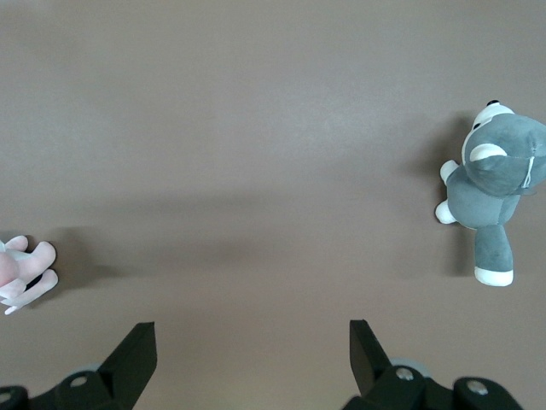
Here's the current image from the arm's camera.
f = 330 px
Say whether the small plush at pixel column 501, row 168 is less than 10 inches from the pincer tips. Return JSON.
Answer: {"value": false}
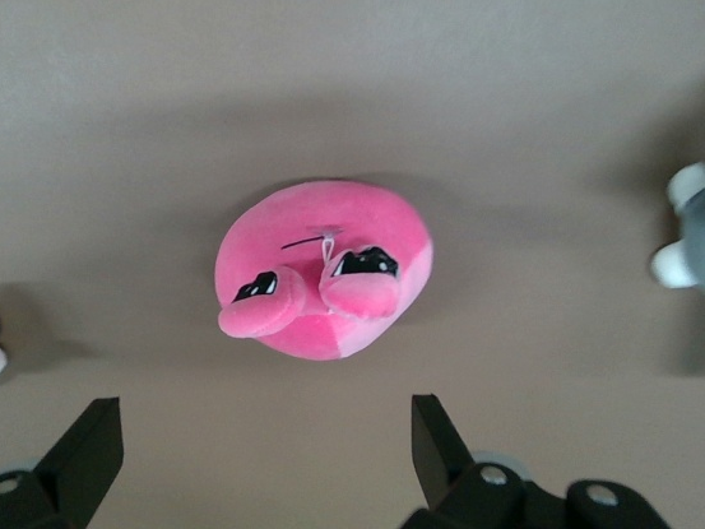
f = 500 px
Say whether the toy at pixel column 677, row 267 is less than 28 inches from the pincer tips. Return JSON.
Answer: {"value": true}
